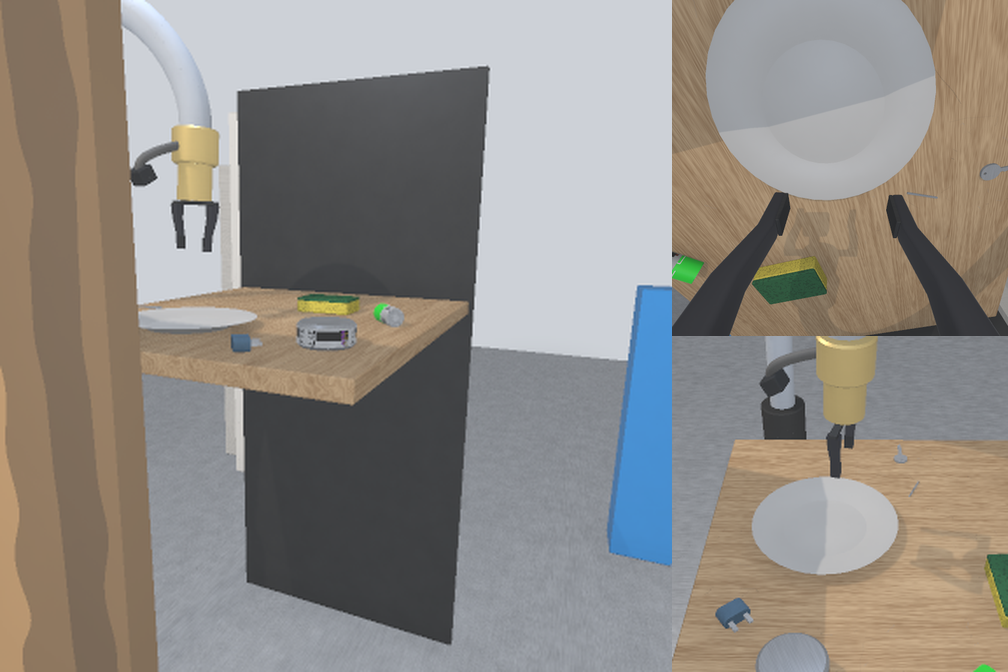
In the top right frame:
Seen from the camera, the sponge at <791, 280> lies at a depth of 33.3 cm.
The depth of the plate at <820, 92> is 21.0 cm.
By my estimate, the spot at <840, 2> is 16.7 cm from the camera.
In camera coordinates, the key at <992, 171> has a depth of 26.8 cm.
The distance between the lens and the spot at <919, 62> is 19.0 cm.
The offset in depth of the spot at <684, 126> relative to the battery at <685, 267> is -9.0 cm.
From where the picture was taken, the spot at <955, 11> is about 18.3 cm away.
